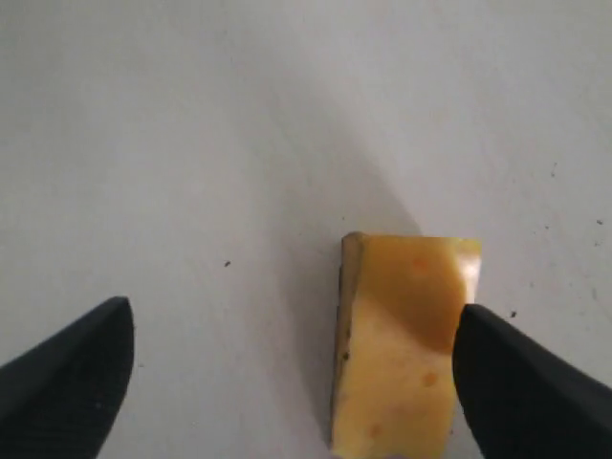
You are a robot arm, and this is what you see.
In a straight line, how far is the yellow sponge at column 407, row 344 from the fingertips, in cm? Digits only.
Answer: 2.9
